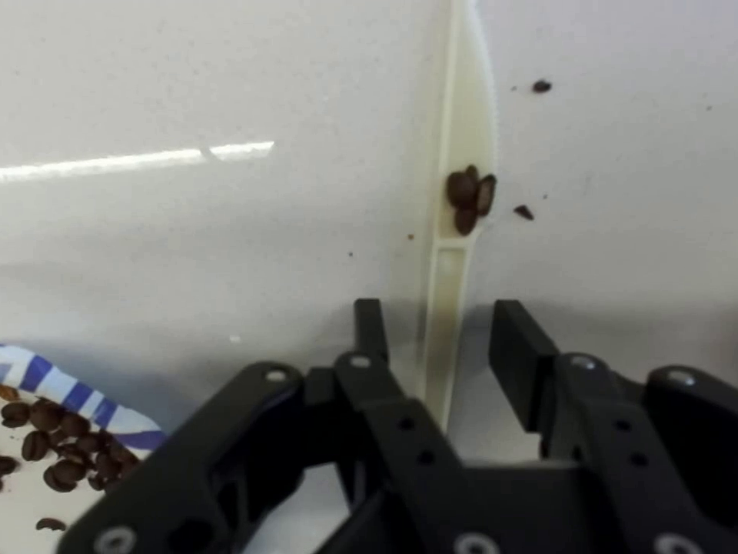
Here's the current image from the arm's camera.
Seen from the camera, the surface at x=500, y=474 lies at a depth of 10 centimetres.
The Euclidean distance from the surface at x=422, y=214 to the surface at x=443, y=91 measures 3 centimetres.
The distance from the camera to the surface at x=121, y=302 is 17 centimetres.
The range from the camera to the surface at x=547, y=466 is 10 centimetres.
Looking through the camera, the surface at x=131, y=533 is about 8 centimetres away.
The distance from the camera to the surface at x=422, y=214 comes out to 16 centimetres.
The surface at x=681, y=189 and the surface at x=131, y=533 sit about 16 centimetres from each other.
